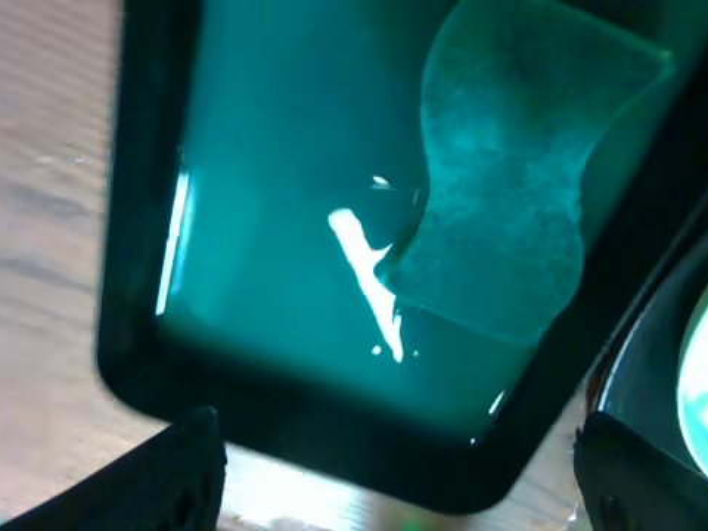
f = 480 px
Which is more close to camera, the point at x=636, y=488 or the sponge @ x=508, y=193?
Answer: point at x=636, y=488
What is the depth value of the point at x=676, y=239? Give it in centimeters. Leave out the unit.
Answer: 14.7
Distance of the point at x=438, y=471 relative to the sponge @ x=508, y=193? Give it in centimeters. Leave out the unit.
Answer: 14.4
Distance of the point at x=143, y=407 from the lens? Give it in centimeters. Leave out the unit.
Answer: 22.2
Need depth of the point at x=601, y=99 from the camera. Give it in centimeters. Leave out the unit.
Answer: 14.4
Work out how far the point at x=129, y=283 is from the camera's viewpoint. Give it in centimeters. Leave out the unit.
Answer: 21.2
